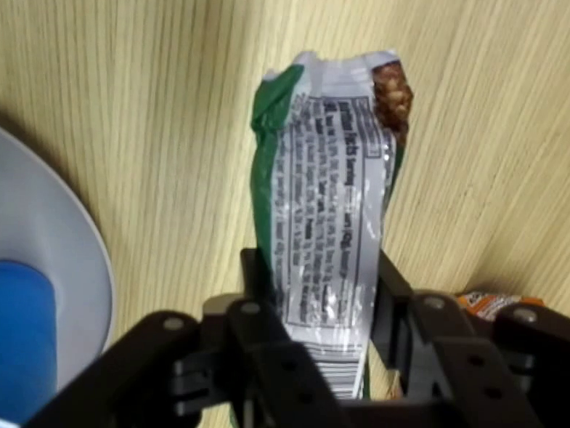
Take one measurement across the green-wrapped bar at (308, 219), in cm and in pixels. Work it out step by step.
Real size ≈ 3.3 cm
Endpoints: (253, 214), (383, 226)
Size in the image = √((383 − 253)² + (226 − 214)²) = 131 px
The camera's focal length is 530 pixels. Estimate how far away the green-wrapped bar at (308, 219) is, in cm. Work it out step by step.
Distance from the camera = focal length × real size / size in the image = 530 × 3.3 / 131 = 13.4 cm
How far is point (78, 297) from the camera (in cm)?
33.0
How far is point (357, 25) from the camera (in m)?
0.262
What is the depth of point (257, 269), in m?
0.149
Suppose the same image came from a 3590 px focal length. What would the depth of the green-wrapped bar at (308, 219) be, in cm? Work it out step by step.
Distance from the camera = focal length × real size / size in the image = 3590 × 3.3 / 131 = 90.4 cm
